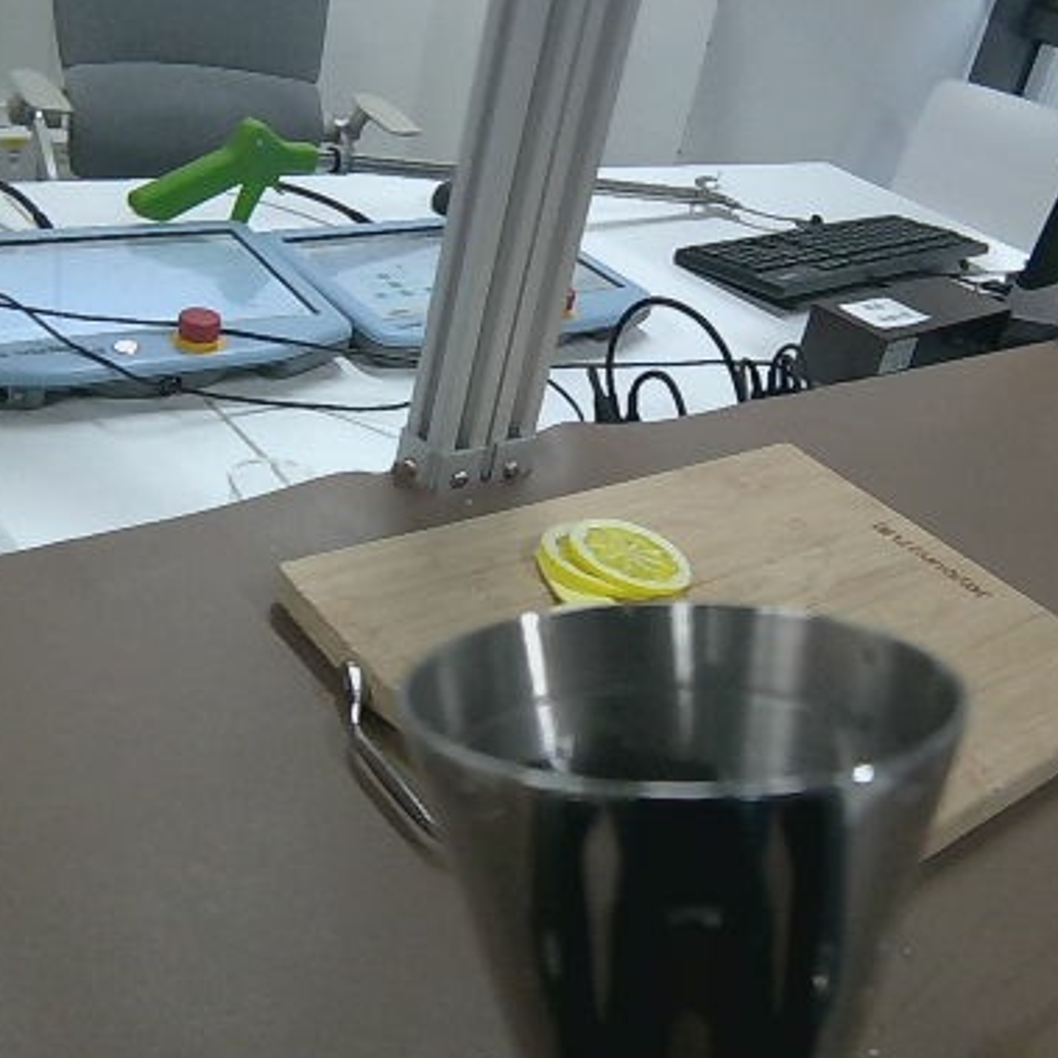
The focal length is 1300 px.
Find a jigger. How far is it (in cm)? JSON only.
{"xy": [682, 796], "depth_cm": 21.2}
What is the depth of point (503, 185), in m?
0.570
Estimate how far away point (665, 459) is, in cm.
71.8
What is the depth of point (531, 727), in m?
0.267
